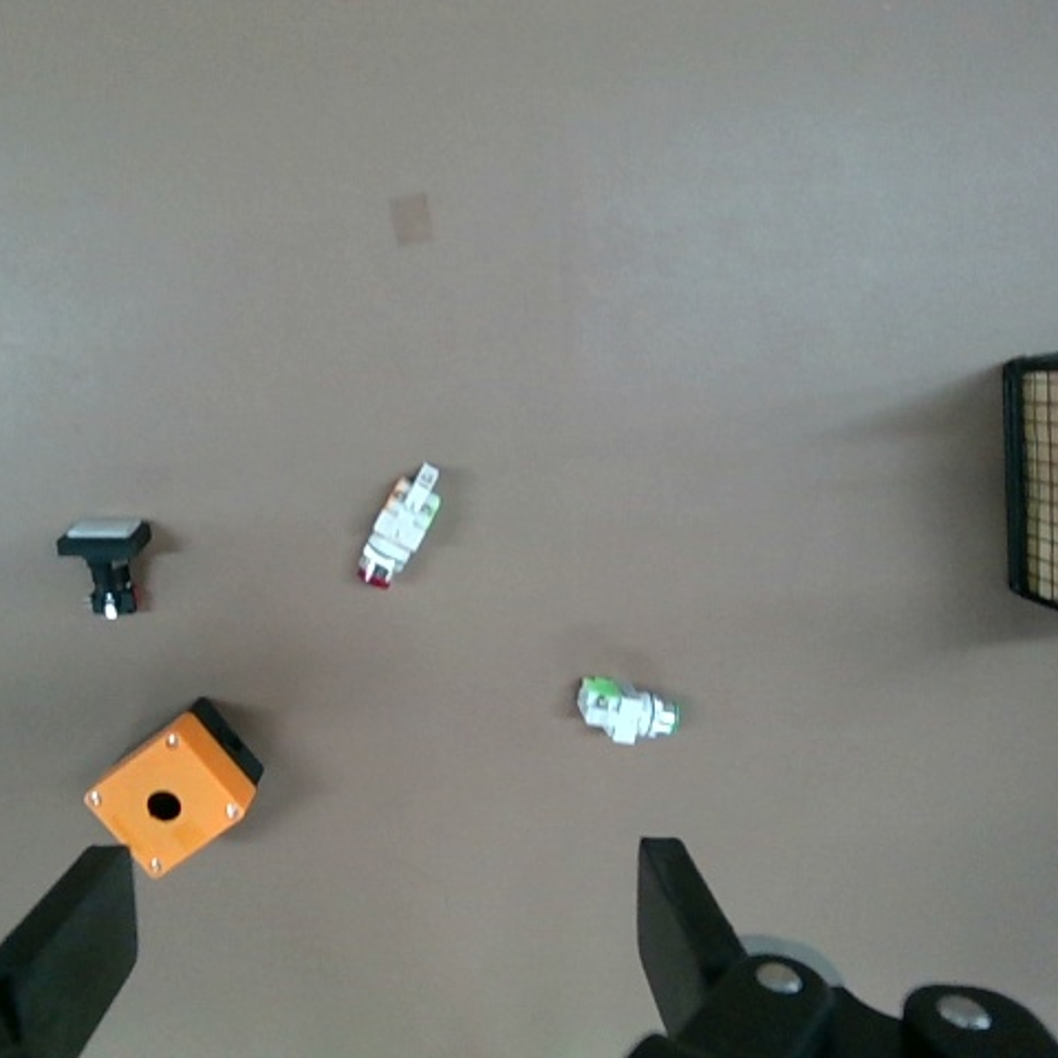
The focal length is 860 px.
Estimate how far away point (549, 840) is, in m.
0.61
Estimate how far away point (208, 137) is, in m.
0.52
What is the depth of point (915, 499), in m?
0.56
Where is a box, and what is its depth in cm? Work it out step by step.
Location: (170, 787)
Edge pixels: (143, 744), (215, 839)
Apparent size = sqrt((215 - 143)^2 + (839 - 744)^2) = 119 px
Real size ≈ 7.5 cm
Distance from the camera = focal length * real size / apparent size = 860 * 7.5 / 119 = 54.2 cm
